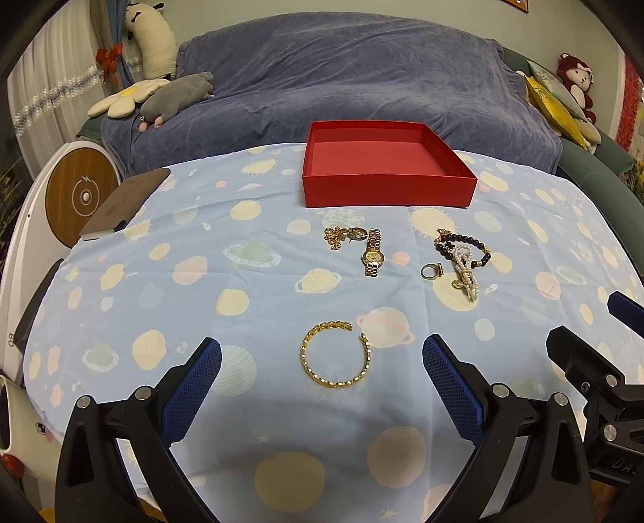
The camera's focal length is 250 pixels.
Operator: Find the depth of the red box near (387, 189).
[A] 53.2 cm [B] 30.2 cm
Robot: [B]
Operator: Report the depth value at the gold watch near (372, 258).
[A] 51.1 cm [B] 100.3 cm [C] 26.1 cm [D] 13.3 cm
Robot: [C]
Operator: Which is nearest the camera out of the blue-covered sofa near (362, 81) and the spot at (167, 185)?
[A] the blue-covered sofa near (362, 81) [B] the spot at (167, 185)
Robot: [B]
